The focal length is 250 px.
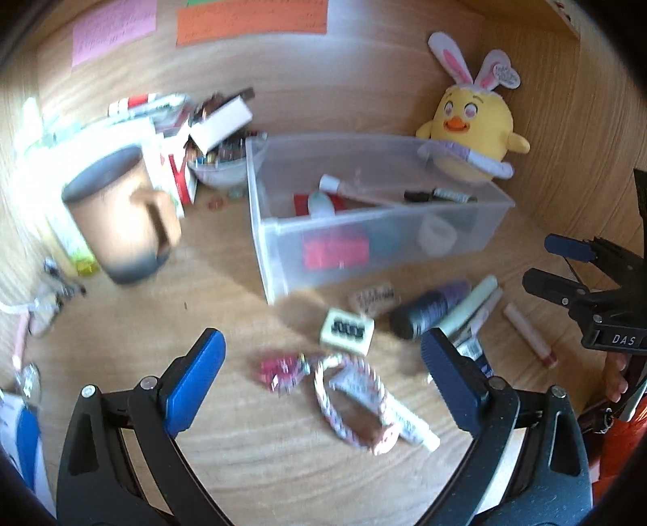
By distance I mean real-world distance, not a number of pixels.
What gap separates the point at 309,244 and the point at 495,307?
0.186 metres

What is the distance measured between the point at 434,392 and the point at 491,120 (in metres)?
0.363

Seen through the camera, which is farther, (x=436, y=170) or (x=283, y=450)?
(x=436, y=170)

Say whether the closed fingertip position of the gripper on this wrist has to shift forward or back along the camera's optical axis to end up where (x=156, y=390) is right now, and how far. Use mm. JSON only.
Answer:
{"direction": "back", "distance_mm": 71}

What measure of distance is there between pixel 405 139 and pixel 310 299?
0.782 feet

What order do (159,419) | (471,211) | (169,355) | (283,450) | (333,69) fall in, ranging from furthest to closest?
(333,69)
(471,211)
(169,355)
(283,450)
(159,419)

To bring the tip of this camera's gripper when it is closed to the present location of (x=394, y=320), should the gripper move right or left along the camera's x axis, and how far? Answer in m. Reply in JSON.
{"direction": "right", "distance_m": 0.052}

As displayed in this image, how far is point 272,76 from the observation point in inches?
10.68

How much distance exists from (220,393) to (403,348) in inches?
5.25

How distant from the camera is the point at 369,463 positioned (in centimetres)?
11.3

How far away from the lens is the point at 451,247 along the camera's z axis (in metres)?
0.225

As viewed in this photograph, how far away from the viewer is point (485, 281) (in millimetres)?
202

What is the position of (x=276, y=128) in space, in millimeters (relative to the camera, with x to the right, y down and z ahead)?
(-71, -201, 330)

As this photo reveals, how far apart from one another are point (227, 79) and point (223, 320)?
308 mm

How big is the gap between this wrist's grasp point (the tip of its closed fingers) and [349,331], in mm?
38

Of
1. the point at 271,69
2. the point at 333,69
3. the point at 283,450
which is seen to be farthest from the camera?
the point at 333,69

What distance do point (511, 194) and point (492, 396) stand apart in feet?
1.467

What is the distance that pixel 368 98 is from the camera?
1.100 ft

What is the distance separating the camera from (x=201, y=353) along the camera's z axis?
0.084 m

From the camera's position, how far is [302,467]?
0.110m

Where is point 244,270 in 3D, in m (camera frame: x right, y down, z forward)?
(-0.071, 0.008, 0.214)

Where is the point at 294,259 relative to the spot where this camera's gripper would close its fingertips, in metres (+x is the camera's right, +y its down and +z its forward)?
(-0.020, -0.036, 0.039)

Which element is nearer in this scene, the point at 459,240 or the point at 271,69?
the point at 459,240

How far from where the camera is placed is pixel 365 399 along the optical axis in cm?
13.5

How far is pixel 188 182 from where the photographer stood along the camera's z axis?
10.03 inches

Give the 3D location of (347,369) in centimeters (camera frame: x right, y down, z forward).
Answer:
(1.5, 7.0, 15.2)

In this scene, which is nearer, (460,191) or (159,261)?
(159,261)
